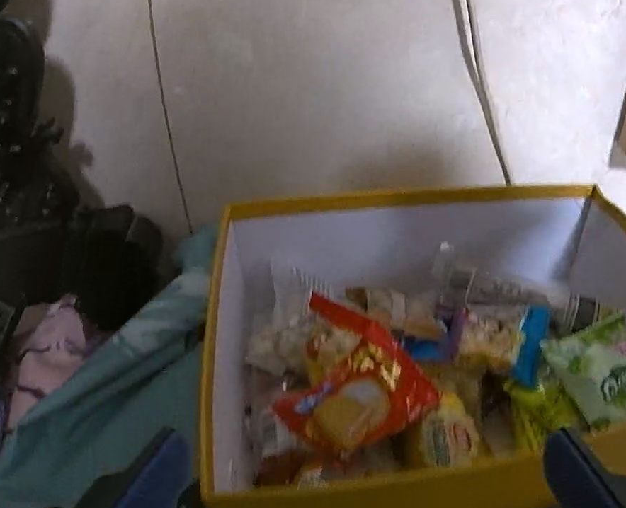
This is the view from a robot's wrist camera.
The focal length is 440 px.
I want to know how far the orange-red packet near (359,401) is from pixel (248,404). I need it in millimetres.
~87mm
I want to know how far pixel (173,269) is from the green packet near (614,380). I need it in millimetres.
~378mm
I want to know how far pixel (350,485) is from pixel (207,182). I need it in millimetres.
~329mm
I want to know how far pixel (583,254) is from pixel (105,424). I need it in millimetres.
~445mm
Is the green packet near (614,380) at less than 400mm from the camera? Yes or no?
Yes
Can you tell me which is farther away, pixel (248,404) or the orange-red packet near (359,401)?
Pixel (248,404)
